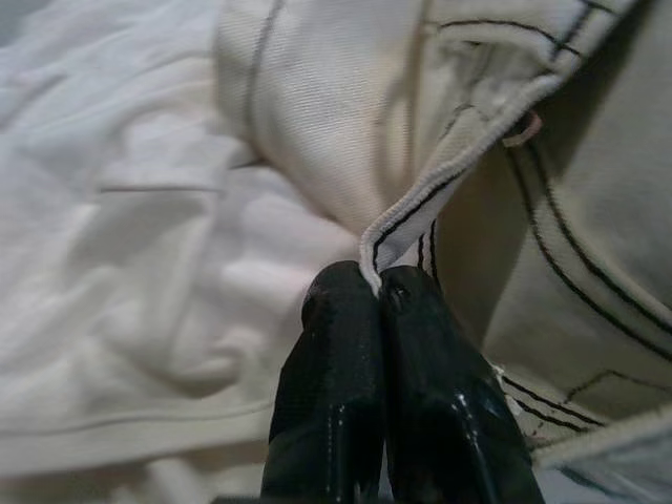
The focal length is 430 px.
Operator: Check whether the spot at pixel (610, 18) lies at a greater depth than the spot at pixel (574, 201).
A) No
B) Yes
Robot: A
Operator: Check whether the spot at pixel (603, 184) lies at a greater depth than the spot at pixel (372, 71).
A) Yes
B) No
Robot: B
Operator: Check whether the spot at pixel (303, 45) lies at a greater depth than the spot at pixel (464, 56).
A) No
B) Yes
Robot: B
